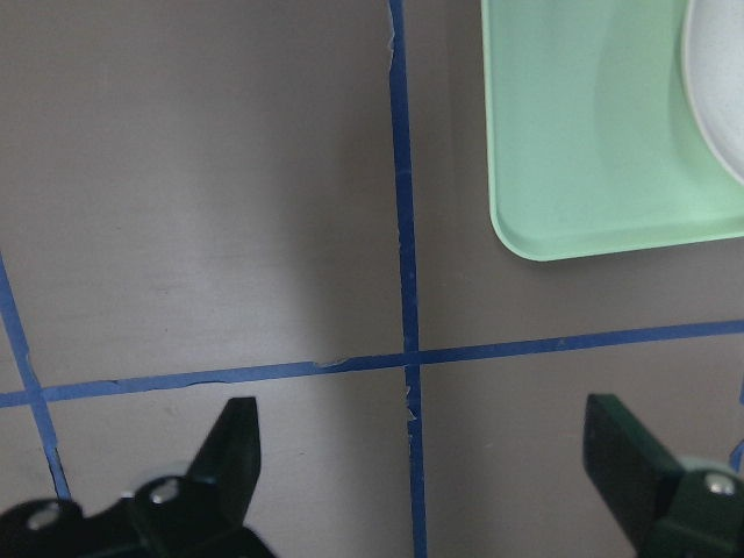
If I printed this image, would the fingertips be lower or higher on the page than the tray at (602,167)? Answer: lower
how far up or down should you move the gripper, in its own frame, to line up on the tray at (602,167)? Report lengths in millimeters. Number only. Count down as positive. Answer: -68
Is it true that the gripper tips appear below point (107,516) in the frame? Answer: no
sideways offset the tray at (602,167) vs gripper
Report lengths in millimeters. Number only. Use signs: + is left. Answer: -118
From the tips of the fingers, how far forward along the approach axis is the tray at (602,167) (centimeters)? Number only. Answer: 18.9
